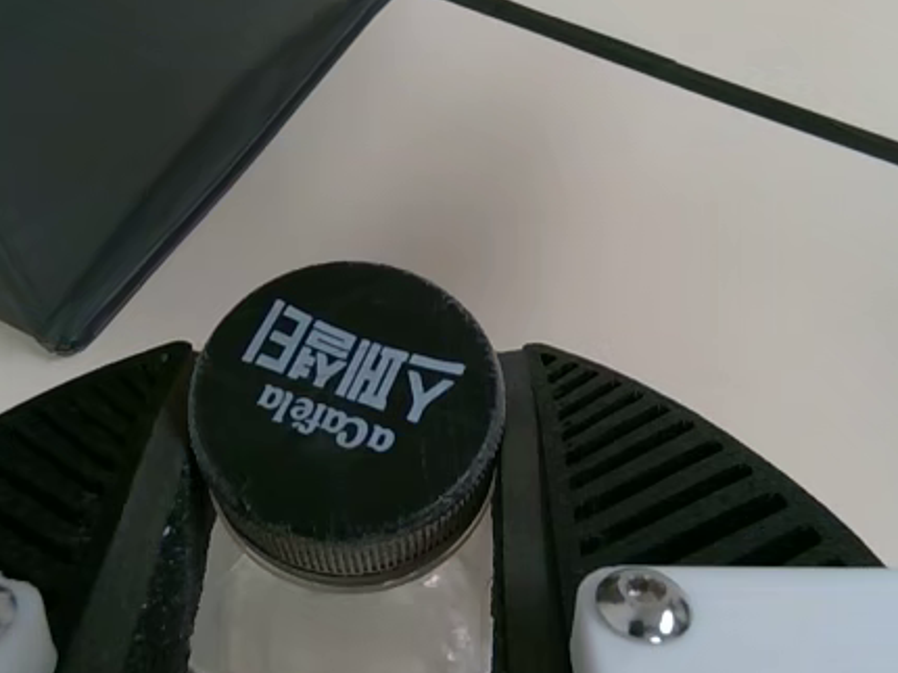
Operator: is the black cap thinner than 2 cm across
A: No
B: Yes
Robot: A
